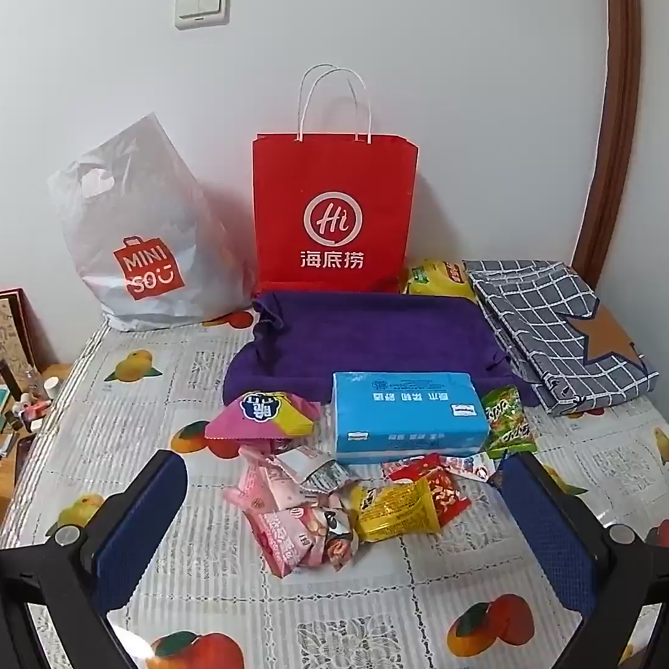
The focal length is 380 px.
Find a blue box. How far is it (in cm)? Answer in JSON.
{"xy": [407, 414], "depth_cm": 36.1}
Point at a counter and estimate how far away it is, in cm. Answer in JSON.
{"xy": [352, 645], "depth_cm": 22.9}
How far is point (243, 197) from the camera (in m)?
0.60
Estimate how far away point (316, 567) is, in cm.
28.1
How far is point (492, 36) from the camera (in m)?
0.46
